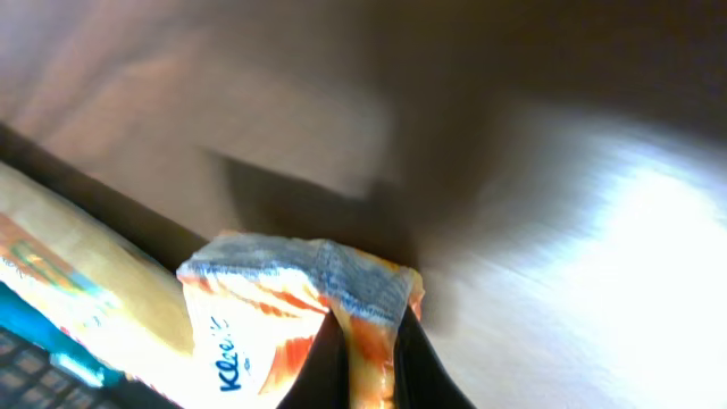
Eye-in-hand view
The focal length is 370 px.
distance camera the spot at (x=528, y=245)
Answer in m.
0.081 metres
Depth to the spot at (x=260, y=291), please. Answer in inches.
3.7 inches
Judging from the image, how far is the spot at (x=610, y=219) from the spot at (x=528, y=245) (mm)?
17 millimetres
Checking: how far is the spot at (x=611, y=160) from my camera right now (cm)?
6.2 centimetres
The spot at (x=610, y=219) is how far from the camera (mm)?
69 millimetres
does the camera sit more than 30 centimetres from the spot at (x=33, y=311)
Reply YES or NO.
NO
